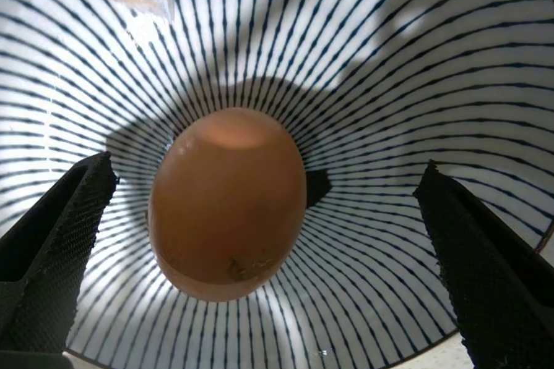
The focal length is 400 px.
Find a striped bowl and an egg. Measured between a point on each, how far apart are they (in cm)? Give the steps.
Striped bowl: at (449, 95), depth ≈ 11.3 cm
Egg: at (226, 204), depth ≈ 10.4 cm
Difference in the image plane ≈ 7.0 cm
Depth difference = 11.3 − 10.4 = 0.9 cm
Total distance = √(difference in the image plane² + depth difference²) = √(7.0² + 0.9²) = 7.1 cm
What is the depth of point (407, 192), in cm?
13.7
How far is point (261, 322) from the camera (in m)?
0.176
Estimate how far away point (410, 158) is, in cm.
12.9
